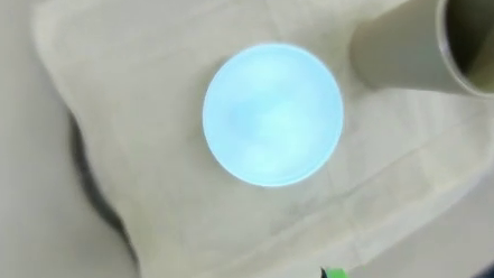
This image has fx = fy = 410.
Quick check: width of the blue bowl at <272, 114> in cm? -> approx. 11.6 centimetres
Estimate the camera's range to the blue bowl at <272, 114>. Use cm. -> approx. 33.0 centimetres
